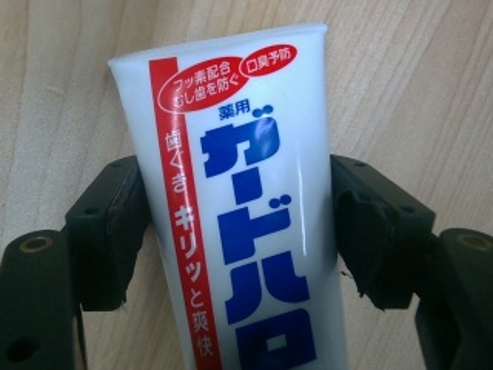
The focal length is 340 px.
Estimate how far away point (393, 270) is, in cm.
6.9
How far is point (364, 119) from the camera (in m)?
0.106
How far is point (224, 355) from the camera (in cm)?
7.8
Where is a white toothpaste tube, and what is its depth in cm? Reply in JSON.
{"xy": [224, 96], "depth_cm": 7.6}
